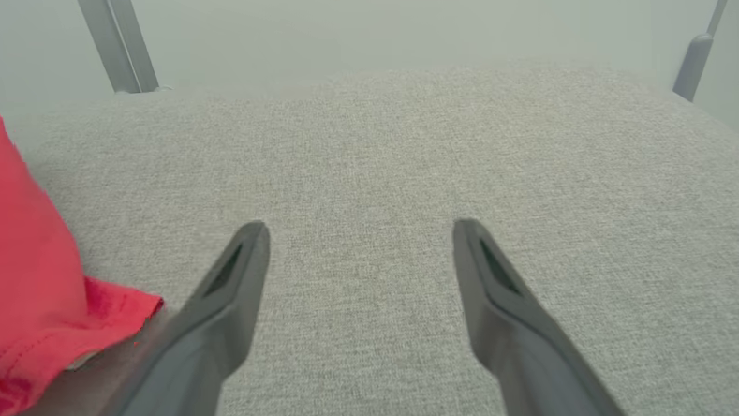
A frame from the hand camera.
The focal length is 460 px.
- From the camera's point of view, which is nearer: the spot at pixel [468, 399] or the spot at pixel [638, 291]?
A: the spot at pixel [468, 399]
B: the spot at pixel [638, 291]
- A
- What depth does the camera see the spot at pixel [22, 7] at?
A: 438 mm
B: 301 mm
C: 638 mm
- C
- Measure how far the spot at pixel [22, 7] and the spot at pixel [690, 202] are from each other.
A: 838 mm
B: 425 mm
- A
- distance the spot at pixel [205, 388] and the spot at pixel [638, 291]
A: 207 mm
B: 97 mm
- A
